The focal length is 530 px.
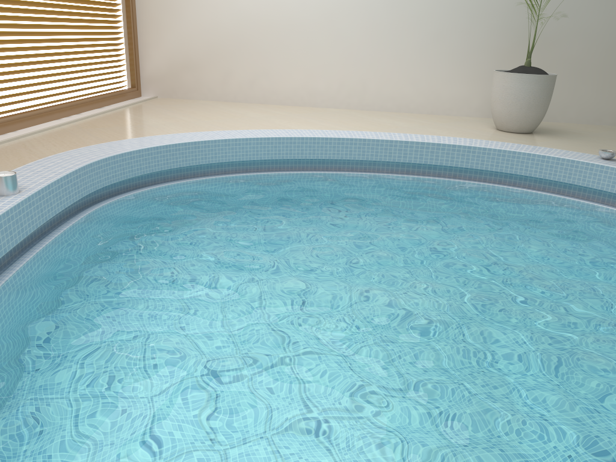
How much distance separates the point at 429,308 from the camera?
2592 millimetres

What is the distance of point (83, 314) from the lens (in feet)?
7.83

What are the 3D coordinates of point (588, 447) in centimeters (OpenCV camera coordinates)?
(92, 71, 175)

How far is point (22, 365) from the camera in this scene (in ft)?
6.64

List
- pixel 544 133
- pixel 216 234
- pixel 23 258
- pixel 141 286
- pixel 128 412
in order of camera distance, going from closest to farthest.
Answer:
pixel 128 412
pixel 141 286
pixel 23 258
pixel 216 234
pixel 544 133

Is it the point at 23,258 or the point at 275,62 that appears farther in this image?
the point at 275,62

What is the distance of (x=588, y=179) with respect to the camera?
4.36 m

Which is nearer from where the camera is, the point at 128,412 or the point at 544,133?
the point at 128,412

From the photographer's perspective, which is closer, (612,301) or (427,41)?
(612,301)

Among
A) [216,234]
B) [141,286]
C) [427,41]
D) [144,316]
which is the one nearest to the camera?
[144,316]

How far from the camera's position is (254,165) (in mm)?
4861

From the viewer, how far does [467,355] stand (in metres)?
2.22

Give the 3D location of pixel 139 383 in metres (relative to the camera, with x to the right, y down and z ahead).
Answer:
(-0.62, 0.56, 1.95)

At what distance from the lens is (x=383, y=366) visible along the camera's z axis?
6.96ft

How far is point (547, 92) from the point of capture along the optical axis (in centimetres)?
572

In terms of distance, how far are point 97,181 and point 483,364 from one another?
2801 millimetres

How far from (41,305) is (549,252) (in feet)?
9.46

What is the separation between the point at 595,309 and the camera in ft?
8.72

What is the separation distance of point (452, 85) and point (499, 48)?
2.31 ft

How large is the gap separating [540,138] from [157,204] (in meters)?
4.13

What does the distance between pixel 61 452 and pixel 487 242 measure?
8.90 feet

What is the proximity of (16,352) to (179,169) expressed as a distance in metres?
2.60

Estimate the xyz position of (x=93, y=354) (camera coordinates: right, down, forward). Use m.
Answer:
(-0.85, 0.49, 2.11)
